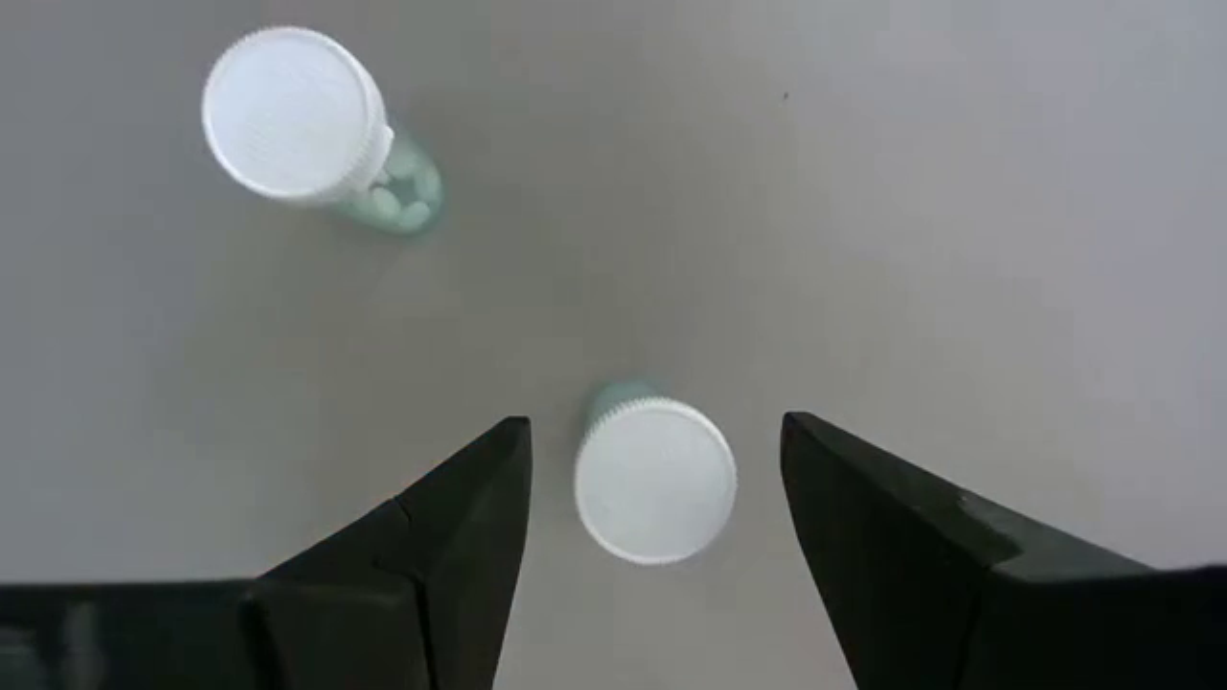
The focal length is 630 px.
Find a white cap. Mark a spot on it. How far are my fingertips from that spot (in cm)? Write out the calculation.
Where the fingertips would meet: pixel (670, 446), depth: about 10.9 cm
White cap: pixel (654, 468), depth: about 9.2 cm
Ahead = object depth - fingertip depth = 9.2 - 10.9 = -1.7 cm
Right of the fingertips: about -0.4 cm
Down from the fingertips: about 0.0 cm
Total distance = sqrt(ahead^2 + right^2 + down^2) = sqrt((-1.7)^2 + (-0.4)^2 + 0.0^2) = 1.7 cm
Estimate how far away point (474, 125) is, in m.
0.15
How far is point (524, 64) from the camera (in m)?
0.15
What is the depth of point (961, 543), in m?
0.06
